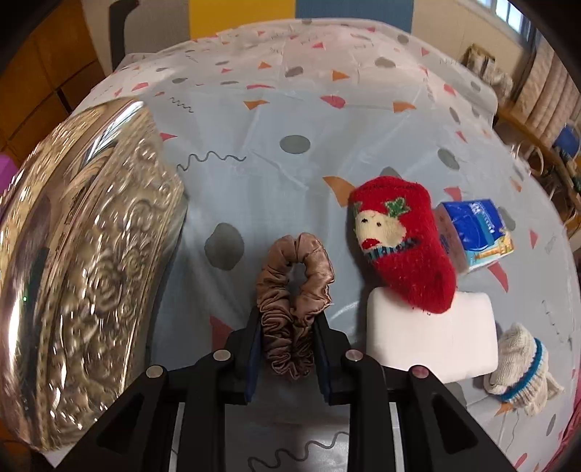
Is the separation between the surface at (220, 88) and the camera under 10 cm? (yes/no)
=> No
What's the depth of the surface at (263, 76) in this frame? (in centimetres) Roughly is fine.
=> 28 cm
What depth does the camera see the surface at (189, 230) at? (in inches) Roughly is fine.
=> 6 in
